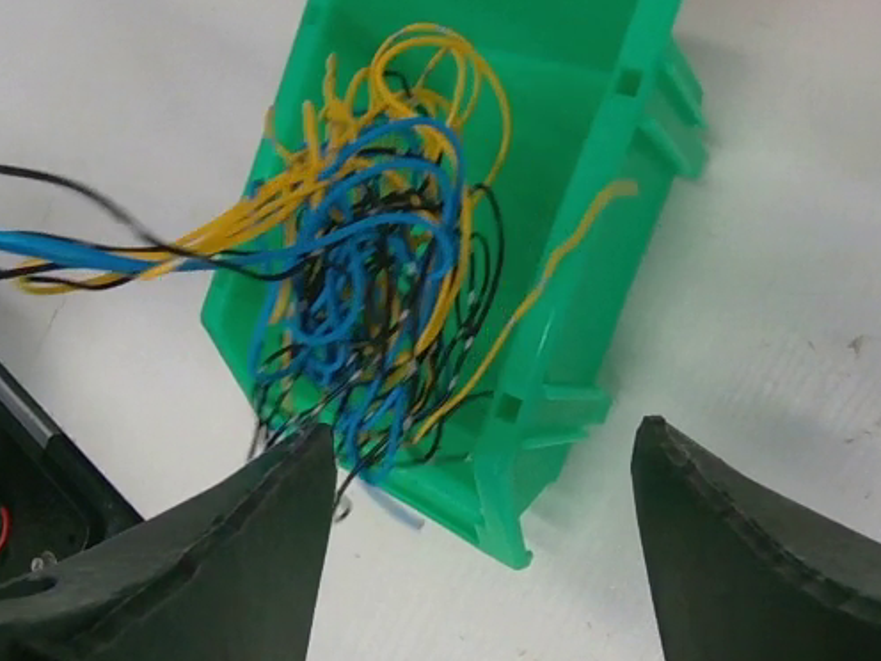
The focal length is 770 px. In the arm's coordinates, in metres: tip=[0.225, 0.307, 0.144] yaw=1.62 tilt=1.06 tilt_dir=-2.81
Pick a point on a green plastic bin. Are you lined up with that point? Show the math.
Green plastic bin: at (558, 4)
Going straight down, the gripper lands at: (658, 433)
Offset right in the image ~ -0.010 m
Offset up in the image ~ 0.128 m
Image right, in the arm's axes = (cos(yaw), sin(yaw)) = (cos(1.62), sin(1.62)) = (-0.049, 0.999)
Image up, in the arm's axes = (-sin(yaw), cos(yaw)) = (-0.999, -0.049)
Move = offset right * image right + offset up * image up = -0.010 * (-0.049, 0.999) + 0.128 * (-0.999, -0.049) = (-0.127, -0.016) m
New position = tip + move = (0.225, 0.307) + (-0.127, -0.016) = (0.098, 0.291) m
Length of the move = sqrt((-0.127)**2 + (-0.016)**2) = 0.128 m
Lined up (within 0.02 m)? 0.128 >= 0.02, so no
